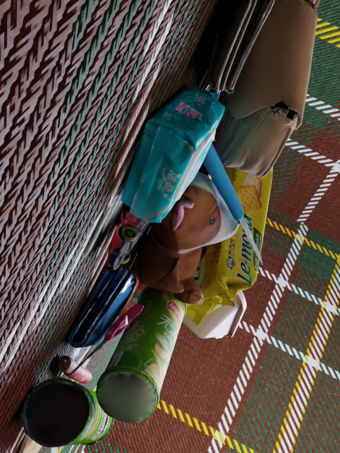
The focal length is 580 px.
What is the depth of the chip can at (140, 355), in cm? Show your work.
Opposite edges: (167, 294), (117, 420)
Physical size across the line of sight ≈ 16.8 cm
Size in the image = √((167 − 117)² + (420 − 294)²) = 136 px
Depth = focal length × physical size / size in the image = 580 × 16.8 / 136 = 71.6 cm
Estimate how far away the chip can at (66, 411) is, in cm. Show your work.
Opposite edges: (21, 418), (113, 419)
Physical size across the line of sight ≈ 11.0 cm
Size in the image = √((113 − 21)² + (419 − 418)²) = 92 px
Depth = focal length × physical size / size in the image = 580 × 11.0 / 92 = 69.3 cm
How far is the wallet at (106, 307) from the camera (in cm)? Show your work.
Opposite edges: (124, 268), (78, 347)
Physical size across the line of sight ≈ 11.1 cm
Size in the image = √((124 − 78)² + (347 − 268)²) = 91 px
Depth = focal length × physical size / size in the image = 580 × 11.1 / 91 = 70.7 cm
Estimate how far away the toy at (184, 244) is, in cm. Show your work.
Opposite edges: (206, 174), (149, 287)
Physical size across the line of sight ≈ 15.7 cm
Size in the image = √((206 − 149)² + (287 − 174)²) = 127 px
Depth = focal length × physical size / size in the image = 580 × 15.7 / 127 = 71.7 cm
